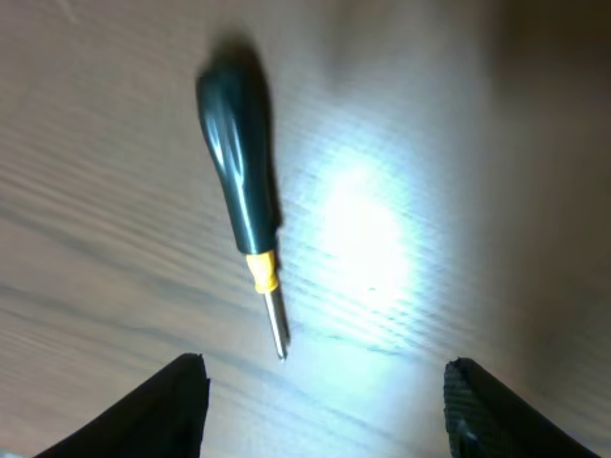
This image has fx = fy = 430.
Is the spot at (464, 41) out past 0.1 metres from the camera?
Yes

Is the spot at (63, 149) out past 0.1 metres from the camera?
Yes

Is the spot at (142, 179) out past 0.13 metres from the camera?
Yes

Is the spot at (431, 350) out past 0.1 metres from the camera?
Yes

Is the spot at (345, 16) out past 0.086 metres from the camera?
Yes

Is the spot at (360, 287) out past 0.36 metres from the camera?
No

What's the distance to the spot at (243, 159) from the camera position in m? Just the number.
0.156

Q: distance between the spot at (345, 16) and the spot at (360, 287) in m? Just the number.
0.114

